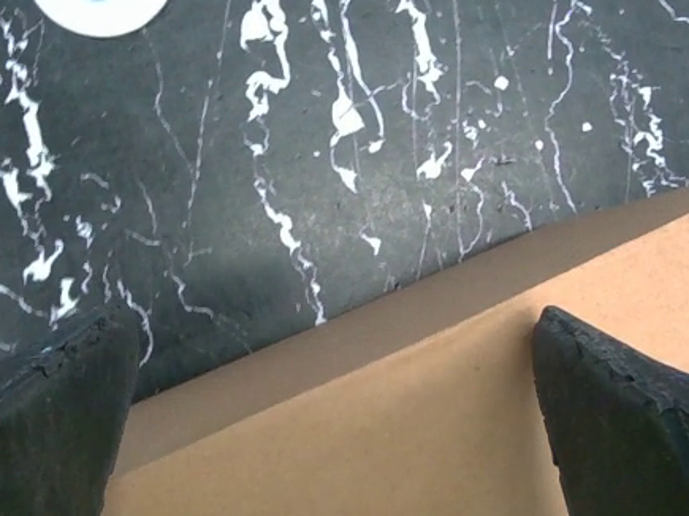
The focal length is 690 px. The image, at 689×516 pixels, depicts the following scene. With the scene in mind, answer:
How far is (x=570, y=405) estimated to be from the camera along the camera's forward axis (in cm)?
12.3

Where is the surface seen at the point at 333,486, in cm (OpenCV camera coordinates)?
(-0.2, 4.7, 14.4)

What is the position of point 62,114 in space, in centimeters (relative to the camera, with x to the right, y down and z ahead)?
(-13.1, -6.7, 31.5)

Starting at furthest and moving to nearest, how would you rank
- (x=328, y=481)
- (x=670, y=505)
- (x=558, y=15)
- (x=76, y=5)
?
(x=558, y=15)
(x=76, y=5)
(x=328, y=481)
(x=670, y=505)

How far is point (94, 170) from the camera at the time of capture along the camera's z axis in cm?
31.7

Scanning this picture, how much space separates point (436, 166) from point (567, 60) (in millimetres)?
87

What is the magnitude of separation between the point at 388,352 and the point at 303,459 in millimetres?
28

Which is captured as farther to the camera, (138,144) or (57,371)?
(138,144)

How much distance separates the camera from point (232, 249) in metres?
0.323

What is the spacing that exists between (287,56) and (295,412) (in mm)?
225

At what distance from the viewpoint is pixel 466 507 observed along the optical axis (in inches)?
5.80

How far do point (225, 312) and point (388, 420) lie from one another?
0.189 m

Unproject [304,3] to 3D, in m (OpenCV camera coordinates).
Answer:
(-0.019, -0.123, 0.327)

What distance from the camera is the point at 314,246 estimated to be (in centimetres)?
32.7

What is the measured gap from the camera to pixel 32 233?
1.029 feet

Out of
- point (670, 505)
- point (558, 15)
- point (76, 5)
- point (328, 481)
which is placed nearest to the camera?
point (670, 505)

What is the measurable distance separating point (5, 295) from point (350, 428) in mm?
230

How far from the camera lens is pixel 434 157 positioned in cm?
33.3

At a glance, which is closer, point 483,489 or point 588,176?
point 483,489

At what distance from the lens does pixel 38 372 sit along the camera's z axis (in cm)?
10.1

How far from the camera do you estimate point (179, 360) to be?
1.050ft

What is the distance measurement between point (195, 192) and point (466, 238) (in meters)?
0.132

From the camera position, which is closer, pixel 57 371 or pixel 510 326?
pixel 57 371
